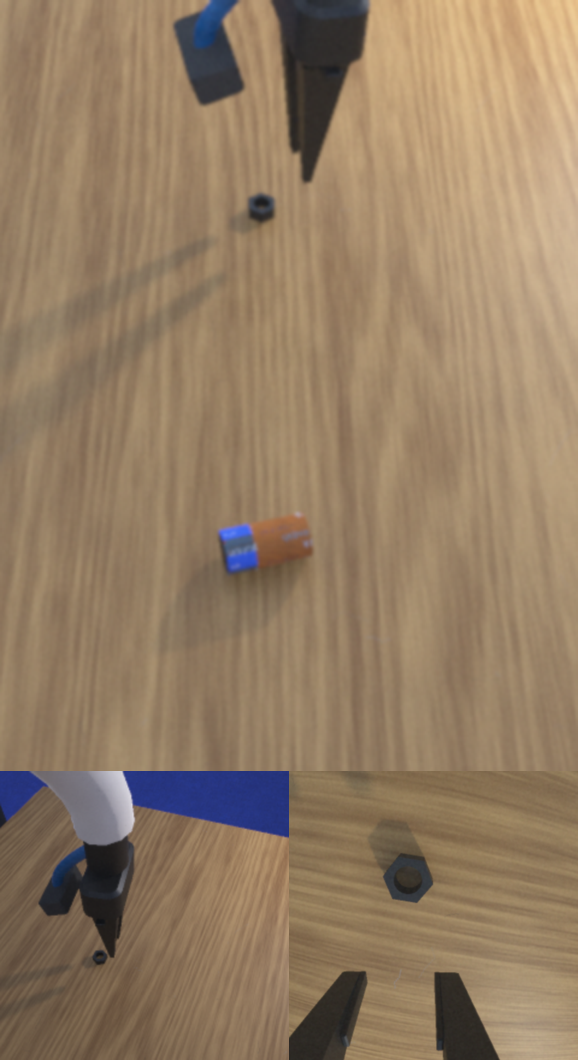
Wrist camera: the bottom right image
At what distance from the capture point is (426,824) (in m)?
0.116

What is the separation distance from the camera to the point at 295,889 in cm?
12.7

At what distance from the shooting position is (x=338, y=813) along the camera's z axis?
113mm

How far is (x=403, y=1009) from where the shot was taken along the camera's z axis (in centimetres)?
15.7

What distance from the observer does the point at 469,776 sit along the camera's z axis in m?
0.108

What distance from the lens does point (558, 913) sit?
0.134 metres

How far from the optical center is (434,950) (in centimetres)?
14.1

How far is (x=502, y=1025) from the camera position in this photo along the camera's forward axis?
16.4cm

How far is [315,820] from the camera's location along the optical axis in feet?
0.374
